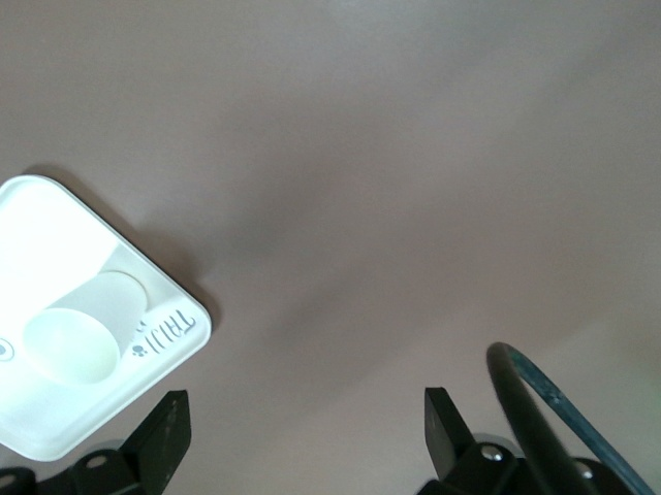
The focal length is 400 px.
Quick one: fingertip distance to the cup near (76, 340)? Approximately 25.4 cm.
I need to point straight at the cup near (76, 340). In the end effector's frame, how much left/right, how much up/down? Left by 19.6 cm / down by 3.3 cm.
